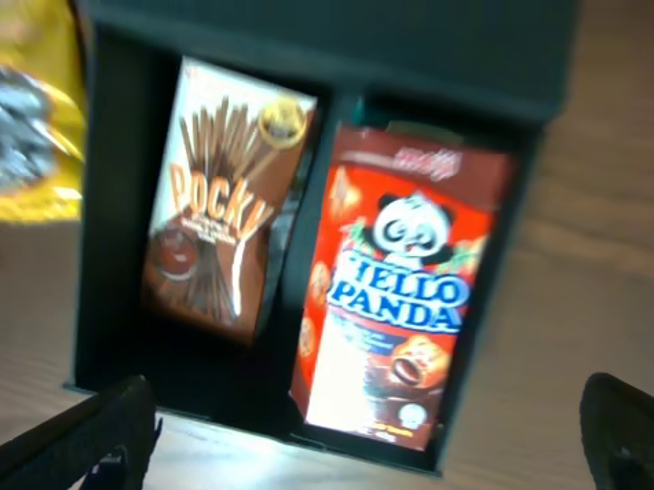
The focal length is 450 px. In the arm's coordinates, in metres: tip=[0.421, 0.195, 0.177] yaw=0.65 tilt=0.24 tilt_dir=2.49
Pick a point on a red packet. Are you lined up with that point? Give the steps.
Red packet: at (415, 190)
Spot straight below the gripper: (376, 280)
Gap right in the picture: about 0.015 m
Gap up in the picture: about 0.039 m
Picture right, in the arm's axes = (cos(yaw), sin(yaw)) = (cos(0.65), sin(0.65)) = (0.796, 0.605)
Picture up, in the arm's axes = (-sin(yaw), cos(yaw)) = (-0.605, 0.796)
Move = gap right * picture right + gap up * picture up = 0.015 * (0.796, 0.605) + 0.039 * (-0.605, 0.796) = (-0.012, 0.040) m
New position = tip + move = (0.421, 0.195) + (-0.012, 0.040) = (0.409, 0.235) m
Length of the move = sqrt((-0.012)^2 + 0.040^2) = 0.042 m
Lined up (within 0.02 m)? 0.042 >= 0.02, so no
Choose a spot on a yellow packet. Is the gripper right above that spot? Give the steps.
Yellow packet: at (4, 125)
Spot straight below the gripper: (376, 280)
Gap right in the picture: about -0.216 m
Gap up in the picture: about 0.068 m
Picture right, in the arm's axes = (cos(yaw), sin(yaw)) = (cos(0.65), sin(0.65)) = (0.796, 0.605)
Picture up, in the arm's axes = (-sin(yaw), cos(yaw)) = (-0.605, 0.796)
Move = gap right * picture right + gap up * picture up = -0.216 * (0.796, 0.605) + 0.068 * (-0.605, 0.796) = (-0.213, -0.077) m
New position = tip + move = (0.421, 0.195) + (-0.213, -0.077) = (0.208, 0.118) m
Length of the move = sqrt((-0.213)^2 + (-0.077)^2) = 0.226 m
Lined up (within 0.02 m)? 0.226 >= 0.02, so no
